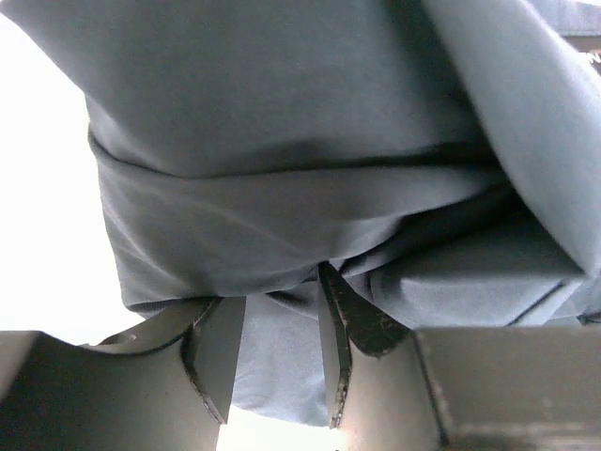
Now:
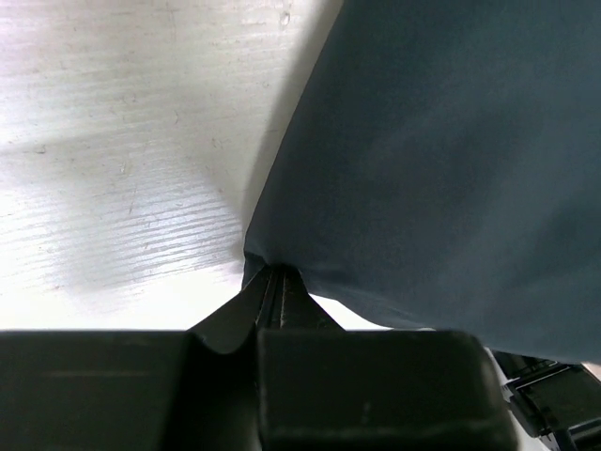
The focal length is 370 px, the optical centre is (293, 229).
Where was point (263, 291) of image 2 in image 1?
on the gripper
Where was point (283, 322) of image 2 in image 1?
on the gripper
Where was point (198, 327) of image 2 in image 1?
on the gripper
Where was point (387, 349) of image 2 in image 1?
on the gripper
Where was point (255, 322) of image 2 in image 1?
on the gripper
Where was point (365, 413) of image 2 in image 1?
on the gripper
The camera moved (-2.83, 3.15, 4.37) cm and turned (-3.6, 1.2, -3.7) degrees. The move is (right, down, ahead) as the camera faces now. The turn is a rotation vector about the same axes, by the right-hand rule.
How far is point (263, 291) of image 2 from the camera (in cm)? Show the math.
Same point in image 1: it moves with the camera, so can't triangulate
Depth ~ 10.9 cm
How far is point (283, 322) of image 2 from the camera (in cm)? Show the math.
Same point in image 1: it moves with the camera, so can't triangulate
Depth ~ 8.5 cm
